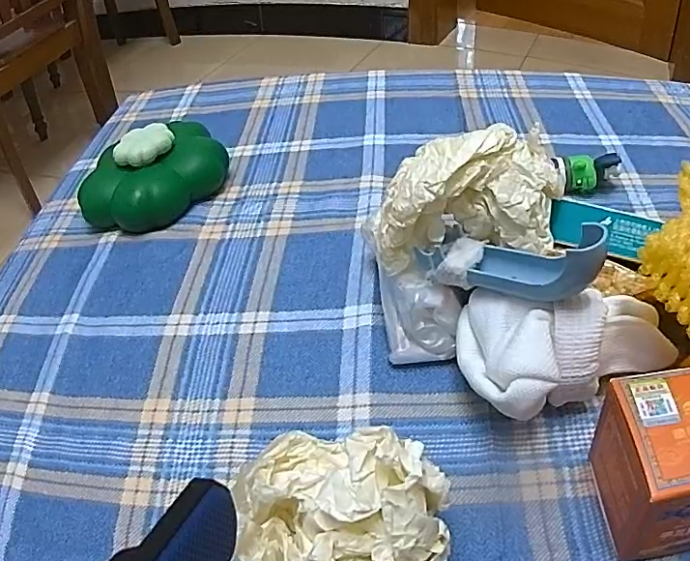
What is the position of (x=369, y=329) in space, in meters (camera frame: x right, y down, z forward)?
(0.010, 0.021, 0.256)

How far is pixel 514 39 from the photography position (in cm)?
190.4

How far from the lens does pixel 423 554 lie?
0.151m

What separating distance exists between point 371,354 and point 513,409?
0.075 metres

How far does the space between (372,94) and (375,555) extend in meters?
0.346

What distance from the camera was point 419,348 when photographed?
234mm

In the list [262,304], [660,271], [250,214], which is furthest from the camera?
[250,214]

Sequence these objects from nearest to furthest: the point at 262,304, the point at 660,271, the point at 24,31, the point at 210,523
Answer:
the point at 210,523 → the point at 660,271 → the point at 262,304 → the point at 24,31

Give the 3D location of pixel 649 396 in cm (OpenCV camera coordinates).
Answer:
(8.9, 3.4, 15.7)

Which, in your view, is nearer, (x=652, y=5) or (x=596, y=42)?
(x=652, y=5)

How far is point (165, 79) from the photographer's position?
195.0 centimetres

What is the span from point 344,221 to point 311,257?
3.0 centimetres

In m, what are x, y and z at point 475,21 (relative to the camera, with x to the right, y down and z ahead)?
(0.445, -0.971, 2.038)

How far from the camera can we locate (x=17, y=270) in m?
0.325

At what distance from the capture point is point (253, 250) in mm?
306

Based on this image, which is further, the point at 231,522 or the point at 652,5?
the point at 652,5

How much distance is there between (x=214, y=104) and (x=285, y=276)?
8.50 inches

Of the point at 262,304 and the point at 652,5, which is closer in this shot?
the point at 262,304

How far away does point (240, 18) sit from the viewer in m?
2.110

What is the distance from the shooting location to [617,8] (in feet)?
5.733

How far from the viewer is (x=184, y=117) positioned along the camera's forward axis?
1.425 feet

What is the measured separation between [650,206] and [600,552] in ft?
0.674

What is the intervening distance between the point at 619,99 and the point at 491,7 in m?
1.930
